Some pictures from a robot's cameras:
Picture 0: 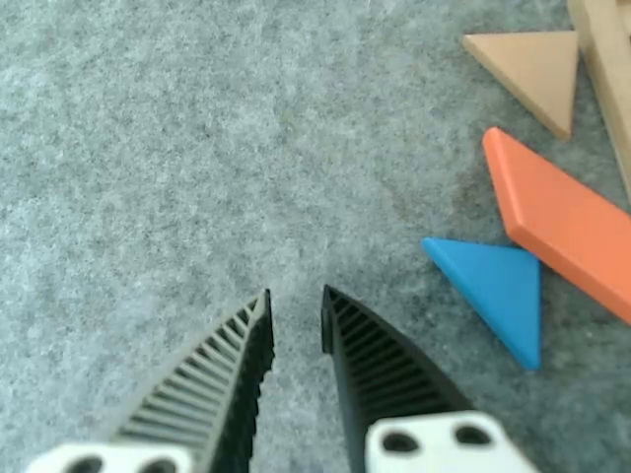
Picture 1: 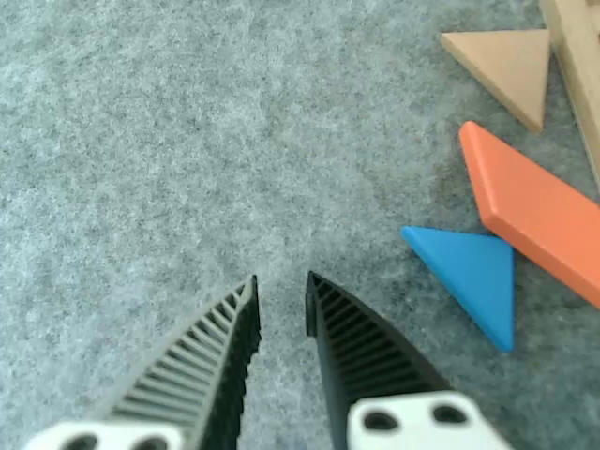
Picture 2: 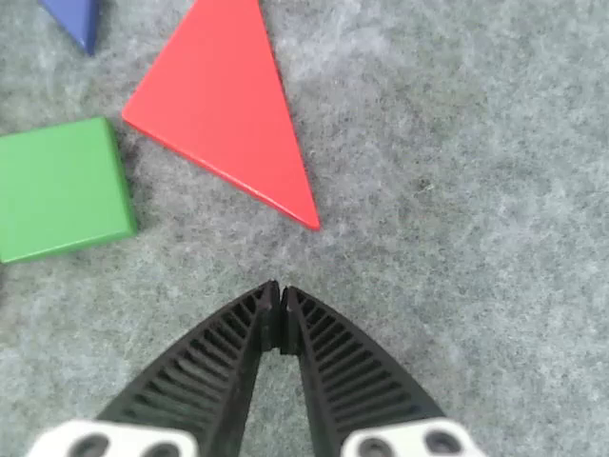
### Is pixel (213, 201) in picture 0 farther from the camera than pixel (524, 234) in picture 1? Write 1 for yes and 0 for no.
1

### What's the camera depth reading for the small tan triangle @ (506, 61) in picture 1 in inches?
5.2 in

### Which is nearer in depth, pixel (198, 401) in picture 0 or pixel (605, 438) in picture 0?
pixel (198, 401) in picture 0

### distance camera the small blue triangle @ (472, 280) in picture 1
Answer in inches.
4.7 in

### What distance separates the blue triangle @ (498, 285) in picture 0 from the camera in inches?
4.7 in

